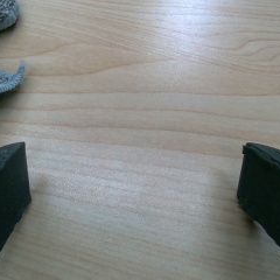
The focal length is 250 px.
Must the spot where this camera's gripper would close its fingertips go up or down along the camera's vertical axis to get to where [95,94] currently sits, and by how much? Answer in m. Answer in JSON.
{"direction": "up", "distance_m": 0.029}

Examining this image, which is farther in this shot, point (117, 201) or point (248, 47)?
point (248, 47)

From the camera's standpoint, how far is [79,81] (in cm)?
12.7

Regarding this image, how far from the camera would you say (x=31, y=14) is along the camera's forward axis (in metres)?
0.148

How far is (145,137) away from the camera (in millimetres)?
114

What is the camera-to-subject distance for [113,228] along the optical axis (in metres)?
0.094

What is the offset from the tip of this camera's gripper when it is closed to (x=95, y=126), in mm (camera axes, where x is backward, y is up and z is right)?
(-2, 13, -17)

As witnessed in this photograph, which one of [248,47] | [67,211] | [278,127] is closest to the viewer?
[67,211]

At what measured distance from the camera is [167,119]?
0.391 feet

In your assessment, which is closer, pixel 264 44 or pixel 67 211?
pixel 67 211

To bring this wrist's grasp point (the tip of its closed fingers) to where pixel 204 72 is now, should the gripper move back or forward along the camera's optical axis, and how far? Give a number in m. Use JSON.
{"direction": "forward", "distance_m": 0.023}

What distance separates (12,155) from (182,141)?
0.232ft

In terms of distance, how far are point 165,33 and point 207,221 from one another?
105 millimetres

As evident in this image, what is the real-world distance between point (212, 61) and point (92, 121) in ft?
0.240

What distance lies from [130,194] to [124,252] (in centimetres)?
2.2

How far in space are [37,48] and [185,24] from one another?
0.087 meters

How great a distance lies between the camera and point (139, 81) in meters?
0.129

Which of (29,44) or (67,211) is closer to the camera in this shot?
(67,211)

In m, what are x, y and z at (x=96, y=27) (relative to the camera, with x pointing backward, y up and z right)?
(-0.147, 0.066, -0.026)

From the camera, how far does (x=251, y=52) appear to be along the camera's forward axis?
145 millimetres

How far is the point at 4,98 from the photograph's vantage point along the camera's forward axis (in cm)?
11.7

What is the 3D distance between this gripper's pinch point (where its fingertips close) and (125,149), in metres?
0.005

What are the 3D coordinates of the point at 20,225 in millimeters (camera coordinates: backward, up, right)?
(-91, -32, -45)

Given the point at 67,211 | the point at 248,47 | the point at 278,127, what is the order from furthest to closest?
the point at 248,47 > the point at 278,127 > the point at 67,211

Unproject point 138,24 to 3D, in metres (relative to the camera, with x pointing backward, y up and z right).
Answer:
(-0.150, 0.069, -0.001)

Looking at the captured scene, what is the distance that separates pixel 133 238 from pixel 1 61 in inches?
4.42

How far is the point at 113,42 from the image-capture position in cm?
14.2
